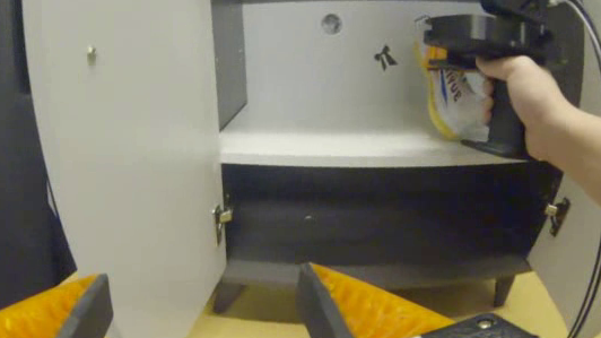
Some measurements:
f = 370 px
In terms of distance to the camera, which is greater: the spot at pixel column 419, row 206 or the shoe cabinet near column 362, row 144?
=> The spot at pixel column 419, row 206
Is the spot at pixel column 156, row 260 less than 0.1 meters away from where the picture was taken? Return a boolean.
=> False
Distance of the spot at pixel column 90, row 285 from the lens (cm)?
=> ~13.3 centimeters
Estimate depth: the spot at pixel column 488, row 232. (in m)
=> ~0.571 meters
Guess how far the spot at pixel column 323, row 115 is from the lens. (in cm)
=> ~63.5 centimeters
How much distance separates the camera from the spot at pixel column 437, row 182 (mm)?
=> ~669 millimeters
